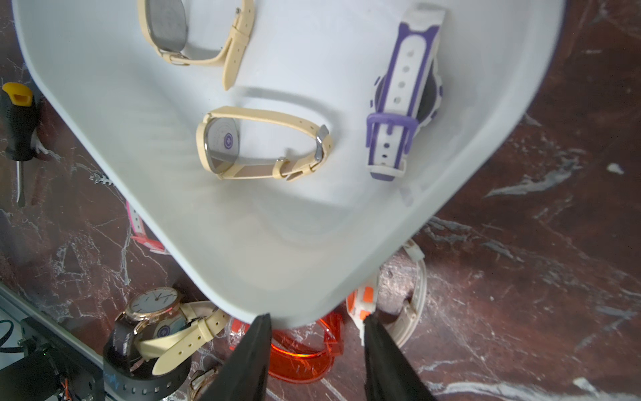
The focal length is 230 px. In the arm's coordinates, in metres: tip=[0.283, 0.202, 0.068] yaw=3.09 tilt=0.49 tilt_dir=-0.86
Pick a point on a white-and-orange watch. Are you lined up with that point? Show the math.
White-and-orange watch: pixel (364, 301)
Going straight down, the gripper lands at: (316, 325)
Error right in the image ≈ 0.017 m
Error up in the image ≈ -0.001 m
Image right, in the arm's axes = (cos(yaw), sin(yaw)) = (cos(3.09), sin(3.09)) = (-0.999, 0.052)
Image up, in the arm's axes = (-sin(yaw), cos(yaw)) = (-0.052, -0.999)
Move = error right × image right + error up × image up = 0.017 × (-0.999, 0.052) + (-0.001) × (-0.052, -0.999) = (-0.017, 0.002) m
Target = tip + move = (0.283, 0.202) + (-0.017, 0.002) = (0.266, 0.204) m
Length of the move = √((-0.017)² + 0.002²) = 0.017 m
Lined up (within 0.02 m)? 0.017 < 0.02, so yes
